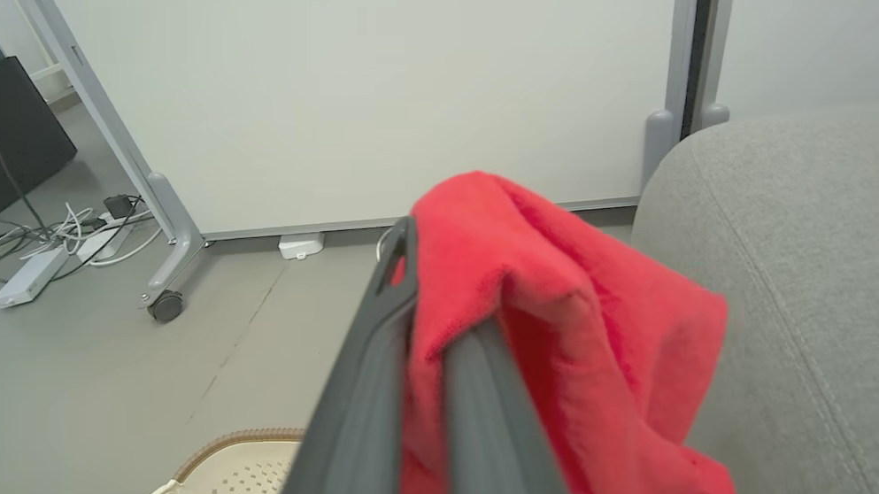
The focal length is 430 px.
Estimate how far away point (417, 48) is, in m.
0.673
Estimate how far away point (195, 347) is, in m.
0.797
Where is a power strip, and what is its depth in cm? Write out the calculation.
Location: (29, 280)
Edge pixels: (3, 308), (61, 246)
Size in the image = sqrt((61 - 3)**2 + (308 - 246)**2) = 85 px
Actual size ~ 20.2 cm
Distance from the camera = focal length * actual size / size in the image = 430 * 20.2 / 85 = 102.2 cm
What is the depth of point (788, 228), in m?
0.283
